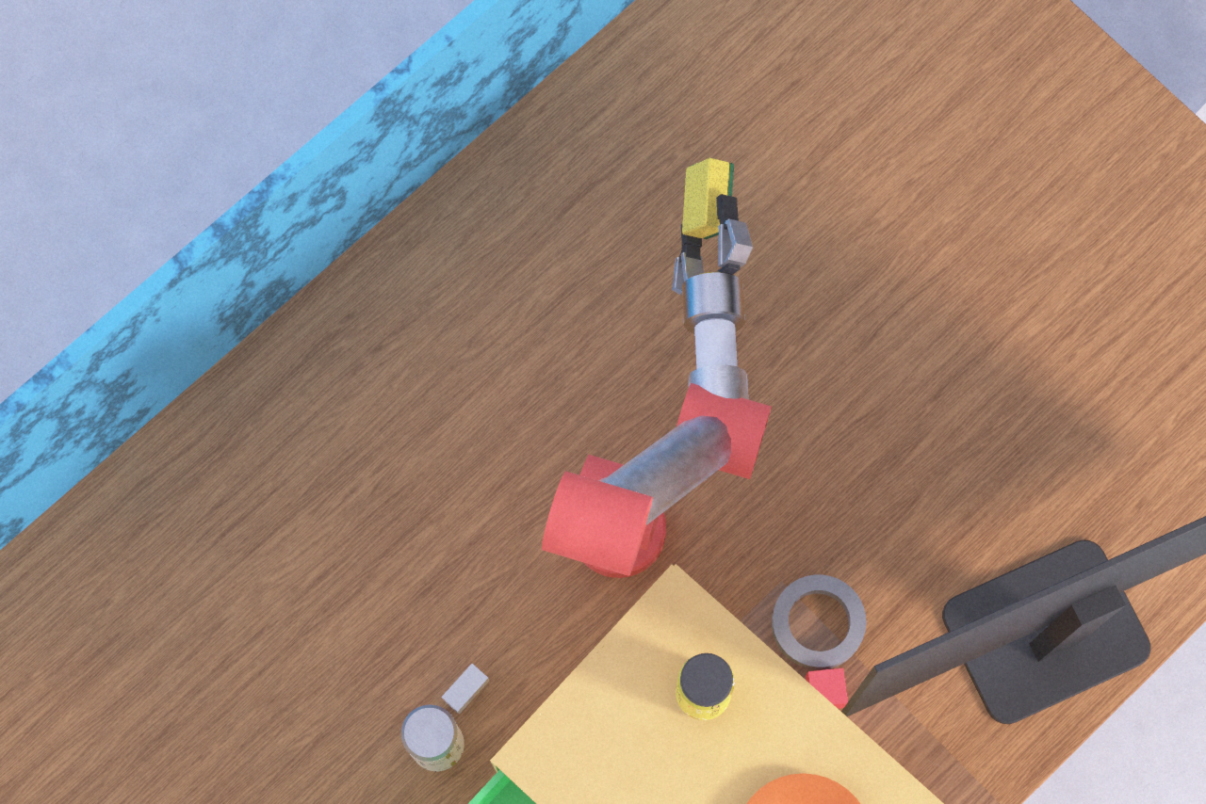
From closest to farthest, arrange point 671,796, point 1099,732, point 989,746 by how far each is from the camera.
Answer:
point 671,796 < point 989,746 < point 1099,732

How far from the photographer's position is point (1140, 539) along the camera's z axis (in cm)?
277.3

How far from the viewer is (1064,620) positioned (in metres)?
2.528

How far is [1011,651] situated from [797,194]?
25.62 inches

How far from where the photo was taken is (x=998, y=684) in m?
2.717

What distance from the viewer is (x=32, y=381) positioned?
8.227 ft

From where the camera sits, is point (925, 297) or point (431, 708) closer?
point (431, 708)

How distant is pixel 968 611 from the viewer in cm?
274.1

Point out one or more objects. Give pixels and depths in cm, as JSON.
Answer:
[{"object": "sponge", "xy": [705, 196], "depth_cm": 267.9}]

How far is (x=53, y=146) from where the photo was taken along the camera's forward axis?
3.663 metres

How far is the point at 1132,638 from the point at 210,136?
175.9 centimetres

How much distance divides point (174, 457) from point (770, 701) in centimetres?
84.4

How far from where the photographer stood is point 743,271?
2.872 metres

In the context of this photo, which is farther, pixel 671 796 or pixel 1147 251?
pixel 1147 251

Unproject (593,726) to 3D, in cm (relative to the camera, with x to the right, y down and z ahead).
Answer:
(-1.1, 36.1, 247.5)

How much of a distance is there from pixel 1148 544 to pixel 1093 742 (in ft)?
3.903

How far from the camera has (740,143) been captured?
114.90 inches

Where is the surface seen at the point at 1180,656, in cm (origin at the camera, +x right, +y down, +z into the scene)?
(88.9, 39.2, 342.2)
